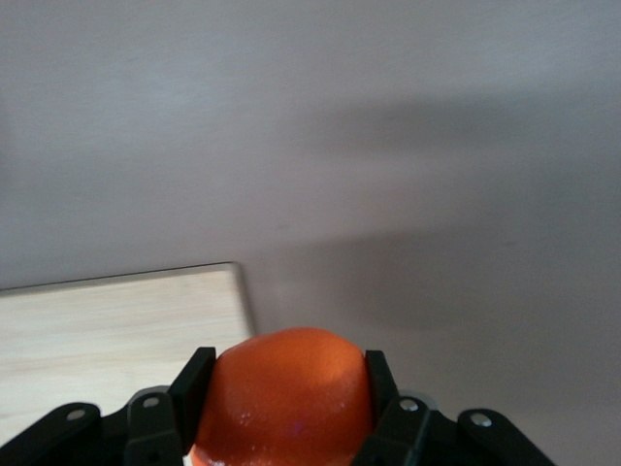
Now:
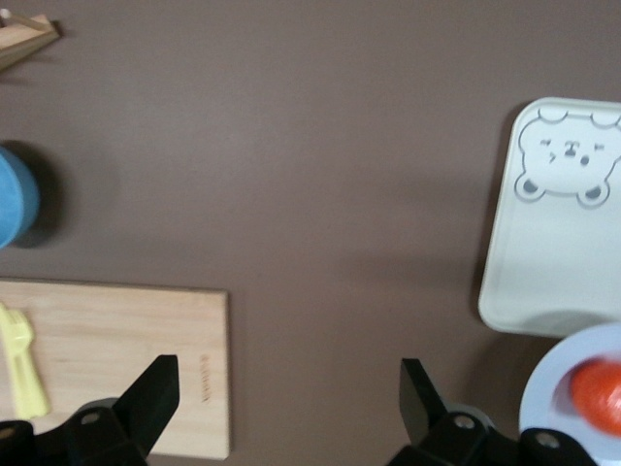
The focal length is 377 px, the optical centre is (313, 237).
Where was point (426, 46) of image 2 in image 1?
out of view
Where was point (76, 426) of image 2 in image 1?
on the gripper
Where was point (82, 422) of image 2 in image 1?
on the gripper
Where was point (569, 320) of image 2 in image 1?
out of view
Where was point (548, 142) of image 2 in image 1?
out of view
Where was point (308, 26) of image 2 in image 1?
out of view
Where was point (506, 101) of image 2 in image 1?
out of view
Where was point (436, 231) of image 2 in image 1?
[583, 91]
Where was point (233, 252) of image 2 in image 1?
[231, 196]
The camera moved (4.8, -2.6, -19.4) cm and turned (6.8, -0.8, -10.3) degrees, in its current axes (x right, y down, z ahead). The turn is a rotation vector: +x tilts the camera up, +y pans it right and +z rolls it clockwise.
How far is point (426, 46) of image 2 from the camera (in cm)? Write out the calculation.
Same point in image 1: out of view, so can't triangulate
Depth ≈ 40.5 cm
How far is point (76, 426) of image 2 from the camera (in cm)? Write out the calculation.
Same point in image 1: it moves with the camera, so can't triangulate
Depth ≈ 10.0 cm
